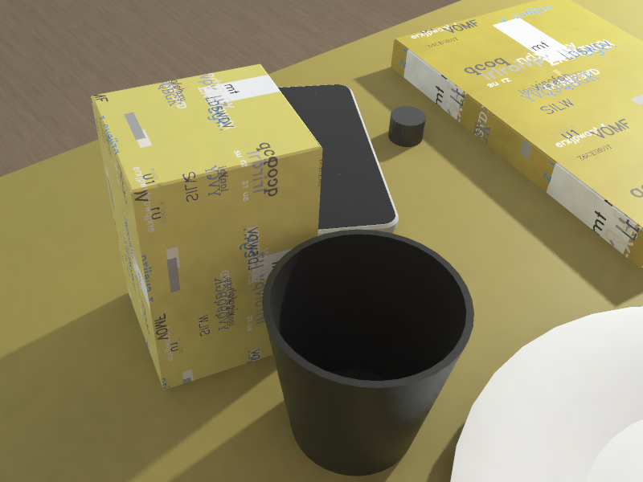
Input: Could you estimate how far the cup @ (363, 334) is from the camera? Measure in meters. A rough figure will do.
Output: 0.35 metres
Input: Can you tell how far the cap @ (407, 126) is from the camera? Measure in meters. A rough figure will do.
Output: 0.50 metres
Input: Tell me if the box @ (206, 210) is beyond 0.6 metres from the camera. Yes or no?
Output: No
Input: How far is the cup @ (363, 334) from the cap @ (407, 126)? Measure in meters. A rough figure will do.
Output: 0.19 metres
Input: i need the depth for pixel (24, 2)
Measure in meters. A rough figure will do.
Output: 2.55 metres
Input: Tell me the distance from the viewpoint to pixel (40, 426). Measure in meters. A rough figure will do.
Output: 0.34 metres
